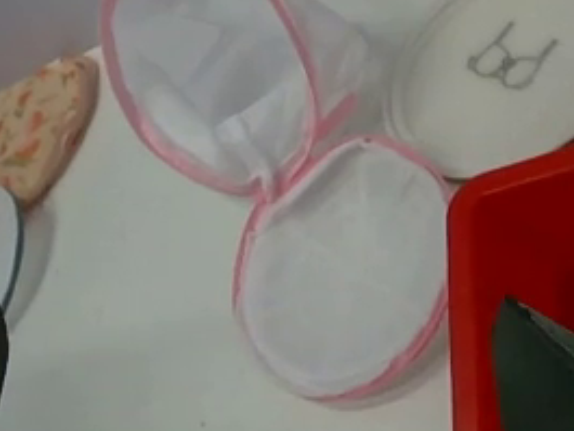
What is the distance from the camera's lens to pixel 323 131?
54.0cm

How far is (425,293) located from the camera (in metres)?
0.463

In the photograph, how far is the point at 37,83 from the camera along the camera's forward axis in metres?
0.859

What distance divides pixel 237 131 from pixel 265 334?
0.132 meters

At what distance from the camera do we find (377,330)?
0.477m

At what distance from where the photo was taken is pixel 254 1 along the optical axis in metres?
0.572

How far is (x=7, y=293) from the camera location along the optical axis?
2.387ft

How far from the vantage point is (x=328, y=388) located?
0.477 m

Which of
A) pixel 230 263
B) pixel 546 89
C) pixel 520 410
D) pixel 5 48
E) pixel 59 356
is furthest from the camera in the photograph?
pixel 5 48

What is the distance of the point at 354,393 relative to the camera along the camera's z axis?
0.465 metres

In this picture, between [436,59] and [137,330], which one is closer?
[436,59]

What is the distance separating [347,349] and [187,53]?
0.807 feet

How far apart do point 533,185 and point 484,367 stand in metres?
0.084

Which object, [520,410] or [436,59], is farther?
[436,59]

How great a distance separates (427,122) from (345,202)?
0.237 feet

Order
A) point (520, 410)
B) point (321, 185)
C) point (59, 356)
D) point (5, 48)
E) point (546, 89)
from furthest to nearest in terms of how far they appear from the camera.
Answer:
point (5, 48) > point (59, 356) > point (321, 185) > point (546, 89) > point (520, 410)

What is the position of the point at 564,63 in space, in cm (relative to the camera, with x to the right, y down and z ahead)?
(15.9, -8.7, 49.0)

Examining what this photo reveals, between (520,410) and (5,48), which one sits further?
(5,48)

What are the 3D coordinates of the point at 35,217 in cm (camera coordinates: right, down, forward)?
(-23.5, 0.2, 79.2)

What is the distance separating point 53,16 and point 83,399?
404 millimetres

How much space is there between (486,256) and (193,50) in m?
0.297

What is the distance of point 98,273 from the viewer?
68.8cm

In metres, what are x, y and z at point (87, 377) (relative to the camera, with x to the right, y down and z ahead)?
(-0.150, 0.122, 0.639)
